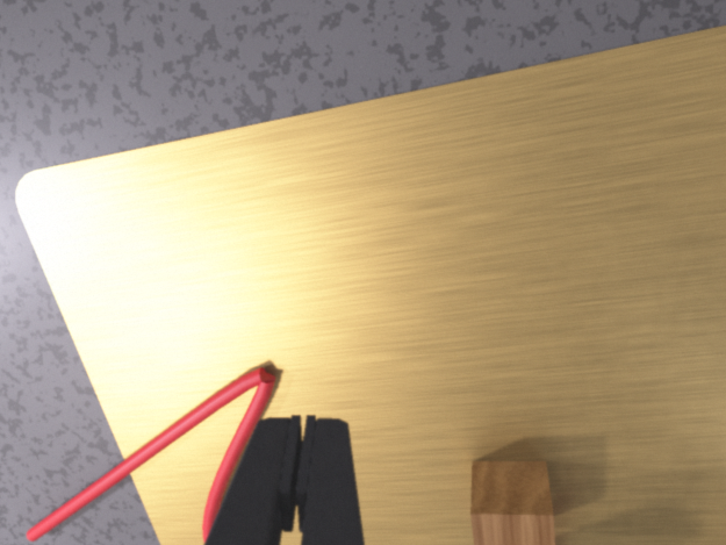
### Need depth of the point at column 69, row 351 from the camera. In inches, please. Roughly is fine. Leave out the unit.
10

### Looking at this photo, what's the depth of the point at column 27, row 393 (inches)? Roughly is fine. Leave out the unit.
11

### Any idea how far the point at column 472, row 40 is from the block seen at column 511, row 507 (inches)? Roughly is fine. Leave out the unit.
6

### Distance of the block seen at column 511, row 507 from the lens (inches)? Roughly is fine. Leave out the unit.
9

